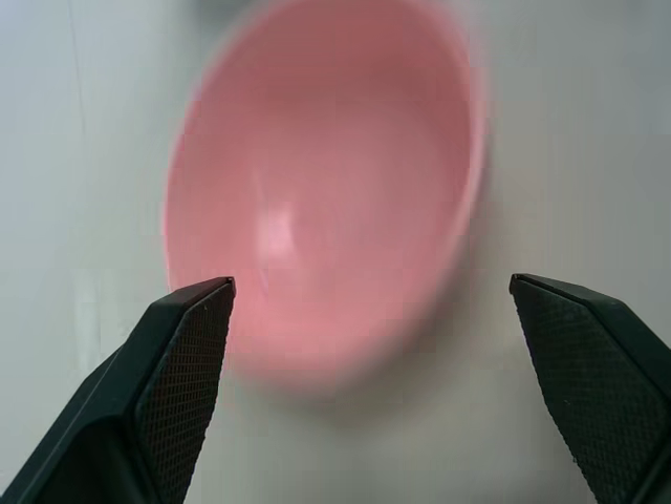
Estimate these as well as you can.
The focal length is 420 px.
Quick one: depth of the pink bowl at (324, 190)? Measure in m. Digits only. 0.194
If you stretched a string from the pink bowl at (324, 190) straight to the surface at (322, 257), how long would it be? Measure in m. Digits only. 0.032
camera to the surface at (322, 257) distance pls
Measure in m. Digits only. 0.189
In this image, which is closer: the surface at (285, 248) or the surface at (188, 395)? surface at (188, 395)
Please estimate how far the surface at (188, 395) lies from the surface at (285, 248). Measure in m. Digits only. 0.131
